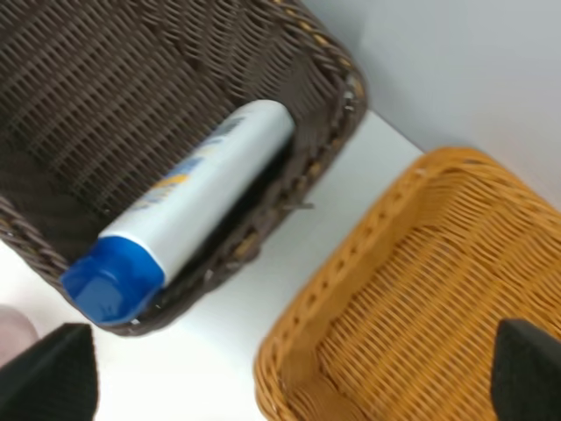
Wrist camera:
From this photo, how wide is the bottle seen at (137, 254), in millimetres? Reply in plain English.
The bottle seen at (137, 254): about 36 mm.
What depth would a depth sensor at the camera report for the bottle seen at (137, 254), in millimetres? Reply in plain English.
About 228 mm.
Estimate, in the real 3D scene, the distance from the orange-tan basket seen at (387, 337) to the bottle seen at (137, 254). Report lengths in millimetres. Reply in plain English.
Estimated: 189 mm.
